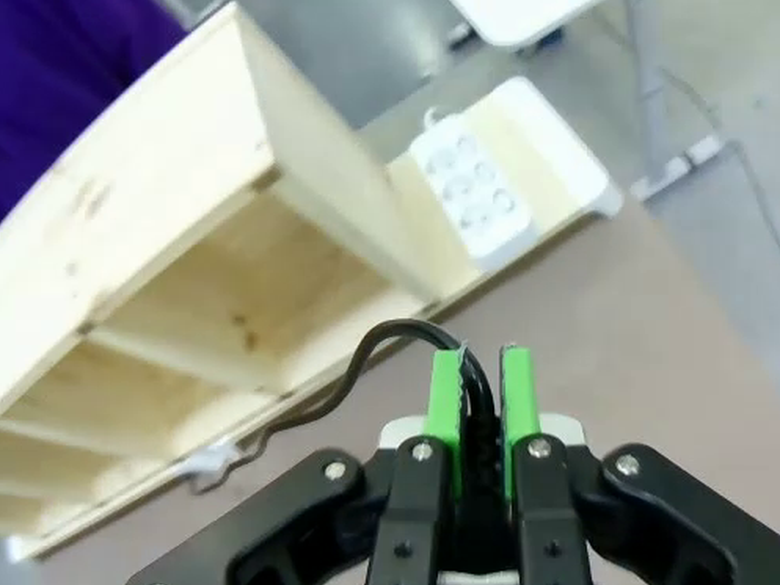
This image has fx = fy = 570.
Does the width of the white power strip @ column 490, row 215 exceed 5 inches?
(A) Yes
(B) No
B
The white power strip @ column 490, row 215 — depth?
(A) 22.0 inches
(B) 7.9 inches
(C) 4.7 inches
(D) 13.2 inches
A
